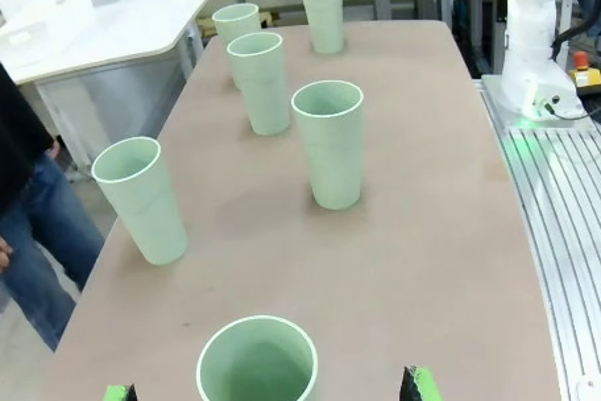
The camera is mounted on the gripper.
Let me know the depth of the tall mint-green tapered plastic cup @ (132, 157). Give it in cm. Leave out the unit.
59.2

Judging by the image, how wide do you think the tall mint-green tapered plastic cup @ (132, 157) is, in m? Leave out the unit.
0.076

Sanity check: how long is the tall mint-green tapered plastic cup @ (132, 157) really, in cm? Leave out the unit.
17.6

